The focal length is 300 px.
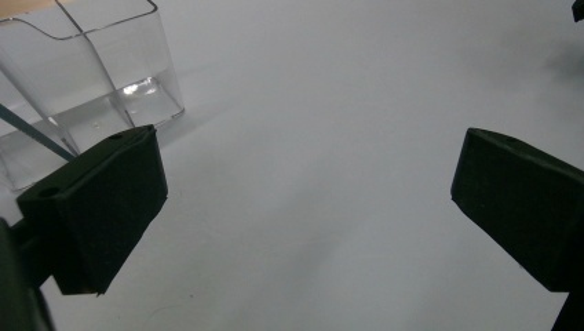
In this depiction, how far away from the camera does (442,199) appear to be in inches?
8.44

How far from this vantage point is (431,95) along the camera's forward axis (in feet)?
0.91

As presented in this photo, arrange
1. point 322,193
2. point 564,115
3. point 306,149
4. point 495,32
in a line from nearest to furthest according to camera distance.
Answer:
point 322,193
point 306,149
point 564,115
point 495,32

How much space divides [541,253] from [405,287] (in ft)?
0.41

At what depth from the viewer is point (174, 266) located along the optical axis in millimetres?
174

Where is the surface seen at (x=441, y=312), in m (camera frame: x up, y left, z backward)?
(-0.085, -0.087, -0.170)

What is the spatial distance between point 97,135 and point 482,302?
26.8cm

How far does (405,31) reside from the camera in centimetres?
34.1

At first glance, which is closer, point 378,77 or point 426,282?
point 426,282

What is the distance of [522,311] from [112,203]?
220 millimetres

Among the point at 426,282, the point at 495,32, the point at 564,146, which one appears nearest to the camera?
the point at 426,282

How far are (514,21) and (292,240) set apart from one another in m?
0.41

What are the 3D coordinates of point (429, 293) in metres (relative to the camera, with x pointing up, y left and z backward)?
(-0.076, -0.082, -0.176)

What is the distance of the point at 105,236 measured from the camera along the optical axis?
2.53 inches

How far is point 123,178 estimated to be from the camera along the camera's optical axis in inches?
2.79

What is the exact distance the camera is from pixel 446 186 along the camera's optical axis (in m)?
0.22

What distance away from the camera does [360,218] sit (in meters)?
0.20

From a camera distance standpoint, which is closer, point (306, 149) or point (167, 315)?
point (167, 315)

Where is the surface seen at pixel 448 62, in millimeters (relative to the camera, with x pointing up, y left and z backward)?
(107, -166, -311)

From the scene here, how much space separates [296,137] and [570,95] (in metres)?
0.28

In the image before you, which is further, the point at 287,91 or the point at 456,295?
the point at 287,91

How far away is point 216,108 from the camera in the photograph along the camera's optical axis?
251 mm

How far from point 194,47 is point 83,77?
0.471 ft
